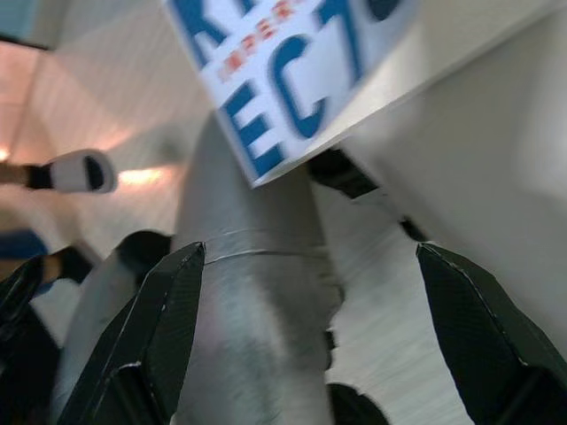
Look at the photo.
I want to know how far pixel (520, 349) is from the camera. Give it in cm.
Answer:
About 6.7 cm from the camera.
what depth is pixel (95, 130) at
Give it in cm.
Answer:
The camera is 89.5 cm from pixel (95, 130).
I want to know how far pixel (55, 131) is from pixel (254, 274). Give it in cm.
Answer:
roughly 101.2 cm
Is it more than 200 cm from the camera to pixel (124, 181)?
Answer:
no
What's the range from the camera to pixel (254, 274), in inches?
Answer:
It's roughly 7.2 in from the lens.
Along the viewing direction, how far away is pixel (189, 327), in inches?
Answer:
Pixel (189, 327) sits about 3.7 in away.
